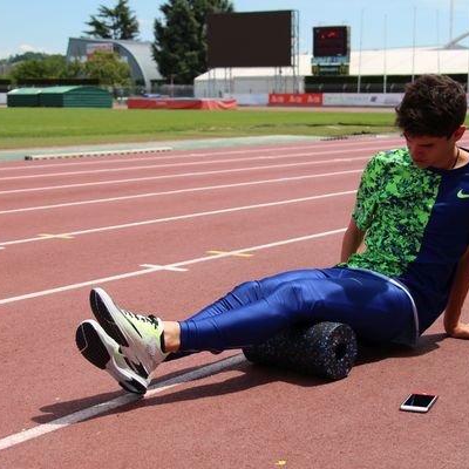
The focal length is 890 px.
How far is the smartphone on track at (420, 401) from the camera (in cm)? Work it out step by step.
Opposite edges: (399, 409), (437, 396)
Actual span ≈ 19.8 cm
Span in pixels = √((437 − 399)² + (409 − 396)²) = 40 px
Distance = focal length × actual span ÷ span in pixels = 890 × 19.8 ÷ 40 = 440.6 cm
